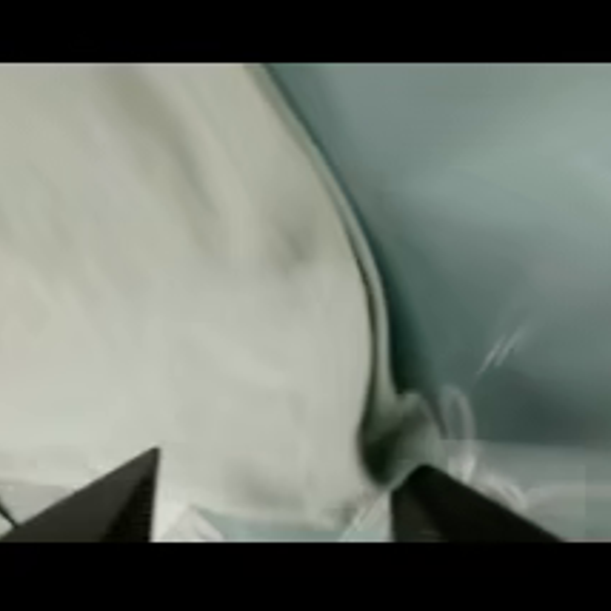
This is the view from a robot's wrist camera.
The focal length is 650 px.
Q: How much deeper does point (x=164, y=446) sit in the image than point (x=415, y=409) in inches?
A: 3.0
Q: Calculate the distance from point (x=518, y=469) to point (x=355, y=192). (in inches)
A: 3.2
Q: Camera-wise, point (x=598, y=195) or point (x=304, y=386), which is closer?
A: point (x=598, y=195)
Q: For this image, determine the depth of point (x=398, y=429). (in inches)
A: 7.3
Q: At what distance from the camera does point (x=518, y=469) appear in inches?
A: 6.7
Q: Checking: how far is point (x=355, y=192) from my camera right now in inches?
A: 6.0
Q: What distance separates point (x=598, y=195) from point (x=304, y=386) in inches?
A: 3.9
